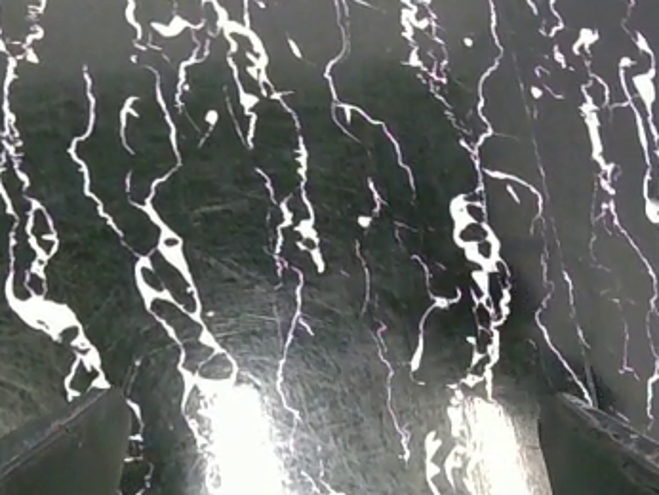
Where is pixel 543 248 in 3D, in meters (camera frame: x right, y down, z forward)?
(0.118, 0.001, 0.409)

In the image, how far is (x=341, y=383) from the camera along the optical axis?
0.356 metres

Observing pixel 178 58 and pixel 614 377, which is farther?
pixel 614 377

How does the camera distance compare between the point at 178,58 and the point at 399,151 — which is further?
the point at 399,151

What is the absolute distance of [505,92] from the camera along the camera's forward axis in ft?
1.393

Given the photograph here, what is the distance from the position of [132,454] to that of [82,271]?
84 millimetres

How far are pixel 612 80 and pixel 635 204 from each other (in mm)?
77

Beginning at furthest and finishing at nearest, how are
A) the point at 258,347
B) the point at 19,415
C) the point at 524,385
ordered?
the point at 524,385 > the point at 258,347 > the point at 19,415

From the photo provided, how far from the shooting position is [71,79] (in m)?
0.350

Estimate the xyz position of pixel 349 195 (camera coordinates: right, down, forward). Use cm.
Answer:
(1.0, -2.6, 38.0)

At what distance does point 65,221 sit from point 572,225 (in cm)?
26.8

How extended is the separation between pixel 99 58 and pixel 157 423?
17.1 cm

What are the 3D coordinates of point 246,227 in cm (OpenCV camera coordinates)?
(-3.9, -0.9, 35.9)

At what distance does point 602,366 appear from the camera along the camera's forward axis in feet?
1.326

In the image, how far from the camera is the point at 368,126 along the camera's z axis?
0.392 meters

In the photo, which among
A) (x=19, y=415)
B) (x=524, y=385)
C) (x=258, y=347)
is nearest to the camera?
(x=19, y=415)

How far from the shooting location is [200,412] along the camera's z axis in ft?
1.089

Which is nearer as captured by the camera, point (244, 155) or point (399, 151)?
point (244, 155)

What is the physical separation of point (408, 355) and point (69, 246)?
168 millimetres

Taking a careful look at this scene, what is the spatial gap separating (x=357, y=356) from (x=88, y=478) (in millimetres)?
245

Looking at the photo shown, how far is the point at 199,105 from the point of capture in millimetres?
366

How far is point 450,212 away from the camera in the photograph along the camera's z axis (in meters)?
0.396

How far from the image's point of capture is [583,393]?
0.397 metres
